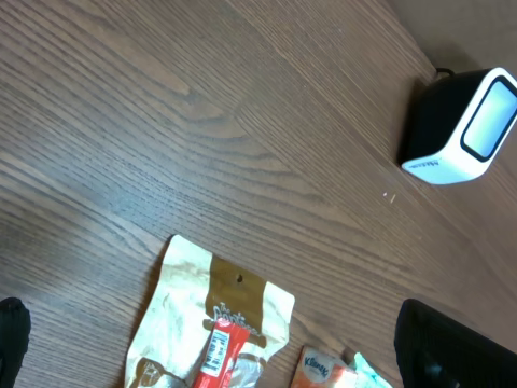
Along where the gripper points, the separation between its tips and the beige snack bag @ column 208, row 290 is 15.1 centimeters.
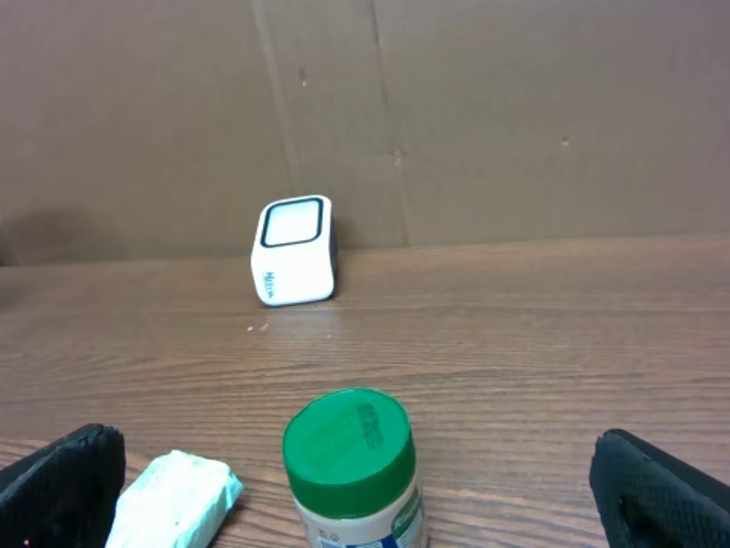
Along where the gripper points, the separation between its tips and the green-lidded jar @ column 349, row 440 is 11.3 centimeters.
